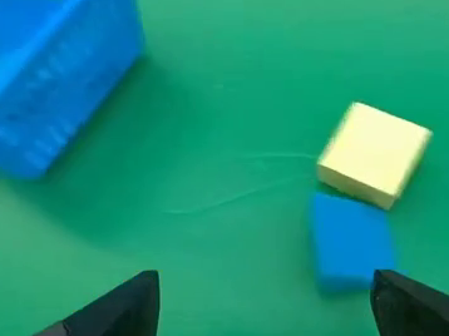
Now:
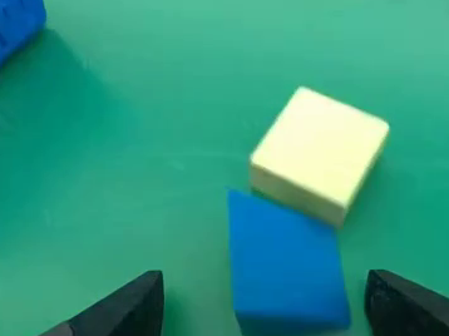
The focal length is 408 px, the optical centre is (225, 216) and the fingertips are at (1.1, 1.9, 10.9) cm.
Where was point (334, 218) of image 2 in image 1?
[386, 204]
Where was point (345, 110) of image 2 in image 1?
[392, 121]
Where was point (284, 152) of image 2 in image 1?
[345, 156]
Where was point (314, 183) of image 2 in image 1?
[368, 180]
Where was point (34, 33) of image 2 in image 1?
[134, 60]
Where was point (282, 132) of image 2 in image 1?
[343, 140]
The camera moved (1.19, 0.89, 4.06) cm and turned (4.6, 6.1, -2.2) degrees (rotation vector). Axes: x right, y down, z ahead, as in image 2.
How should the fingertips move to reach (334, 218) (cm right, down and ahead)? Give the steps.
In image 1: (386, 204)
Lens distortion: small
Without the rotation = (386, 204) rotated by (-4.6, -6.1, 2.2) degrees = (338, 242)
Disparity in y = 242 - 218 = 24 px
Pixels from centre = 242 - 216 = 26 px
Depth = (focal length * move down - pixels from centre * move ahead) / disparity = (408 * 0.89 - 26 * 4.06) / 24 = (363.12 - 105.56) / 24 = 257.56 / 24 = 10.7 cm
Right of the camera = (x - centre x) * depth / focal length = (334 - 225) * 10.7 / 408 = 2.9 cm
Down from the camera = (y - centre y) * depth / focal length = (218 - 216) * 10.7 / 408 = 0.1 cm
Offset = (right, down, depth) - fingertips = (2.9, 0.1, 10.7) - (1.1, 1.9, 10.9) = (1.8, -1.8, -0.2) cm
Between the fingers? maybe
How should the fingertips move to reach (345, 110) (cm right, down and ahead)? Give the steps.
In image 1: (392, 121)
Lens distortion: small
Without the rotation = (392, 121) rotated by (-4.6, -6.1, 2.2) degrees = (344, 163)
Disparity in y = 163 - 110 = 53 px
Pixels from centre = 163 - 216 = -53 px
Depth = (focal length * move down - pixels from centre * move ahead) / disparity = (408 * 0.89 - (-53) * 4.06) / 53 = (363.12 - (-215.18)) / 53 = 578.3 / 53 = 10.9 cm
Right of the camera = (x - centre x) * depth / focal length = (345 - 225) * 10.9 / 408 = 3.2 cm
Down from the camera = (y - centre y) * depth / focal length = (110 - 216) * 10.9 / 408 = -2.8 cm
Offset = (right, down, depth) - fingertips = (3.2, -2.8, 10.9) - (1.1, 1.9, 10.9) = (2.1, -4.7, 0.0) cm
Between the fingers? no
